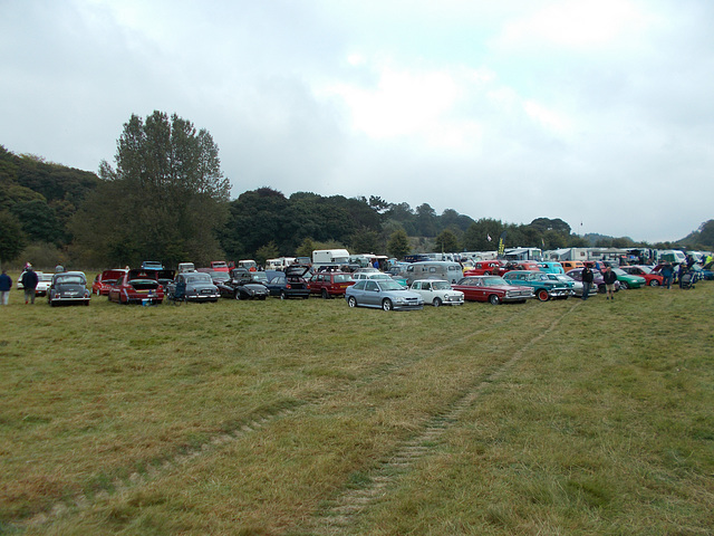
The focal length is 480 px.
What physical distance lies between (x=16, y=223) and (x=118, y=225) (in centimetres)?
924

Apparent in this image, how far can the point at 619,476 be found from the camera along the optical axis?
4.82 metres

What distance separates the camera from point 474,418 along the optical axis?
680cm

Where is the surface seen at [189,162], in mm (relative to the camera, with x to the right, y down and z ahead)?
(-18747, -11771, 53812)

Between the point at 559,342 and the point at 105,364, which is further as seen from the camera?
the point at 559,342

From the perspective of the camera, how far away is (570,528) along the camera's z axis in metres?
3.88

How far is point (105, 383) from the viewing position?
8812 mm

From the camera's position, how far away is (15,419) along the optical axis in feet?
21.8

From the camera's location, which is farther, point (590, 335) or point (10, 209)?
point (10, 209)

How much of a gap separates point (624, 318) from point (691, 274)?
15944mm

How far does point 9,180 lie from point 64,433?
88.0m

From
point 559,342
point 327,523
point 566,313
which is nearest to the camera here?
point 327,523

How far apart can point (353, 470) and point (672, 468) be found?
336 cm

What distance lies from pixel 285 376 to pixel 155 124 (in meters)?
50.9

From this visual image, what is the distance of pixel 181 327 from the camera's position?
1658 centimetres

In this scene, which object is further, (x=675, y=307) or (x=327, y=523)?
(x=675, y=307)

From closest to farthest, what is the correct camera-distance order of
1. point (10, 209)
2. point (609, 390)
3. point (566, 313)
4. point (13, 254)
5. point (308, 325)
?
1. point (609, 390)
2. point (308, 325)
3. point (566, 313)
4. point (13, 254)
5. point (10, 209)

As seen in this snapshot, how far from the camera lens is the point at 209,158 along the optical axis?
57.3m

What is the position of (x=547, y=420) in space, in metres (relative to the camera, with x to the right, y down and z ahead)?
(2.58, 2.07, 6.55)

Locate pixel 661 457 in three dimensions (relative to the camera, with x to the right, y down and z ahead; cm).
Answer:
(335, 209, 532)

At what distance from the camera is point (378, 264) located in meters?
49.2

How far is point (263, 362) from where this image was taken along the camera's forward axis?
10805mm

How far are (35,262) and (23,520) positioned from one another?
60550 mm
